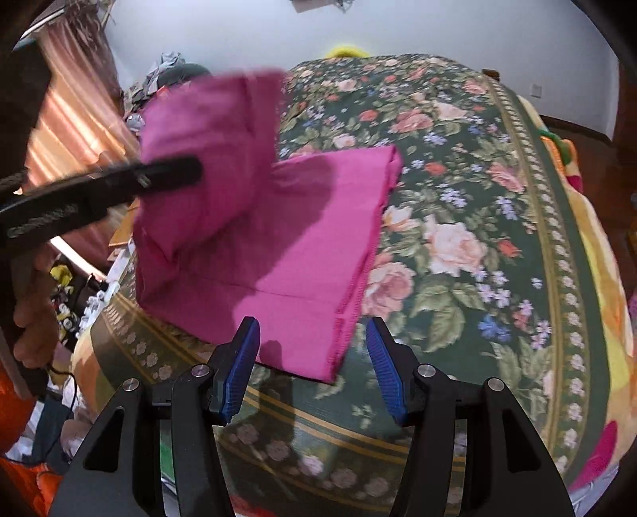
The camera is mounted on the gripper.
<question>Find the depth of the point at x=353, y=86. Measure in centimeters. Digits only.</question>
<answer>51.1</answer>
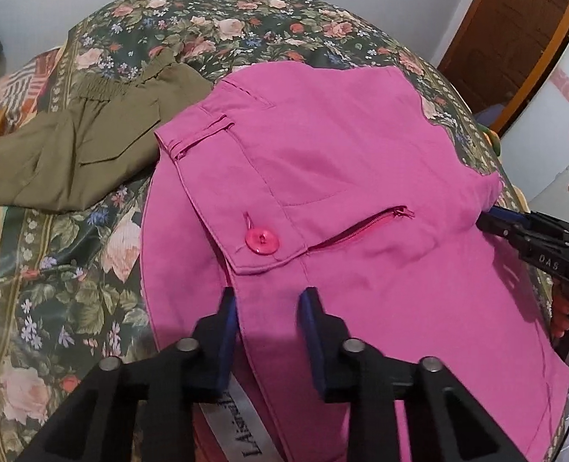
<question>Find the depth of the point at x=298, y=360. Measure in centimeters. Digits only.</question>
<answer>10.0</answer>
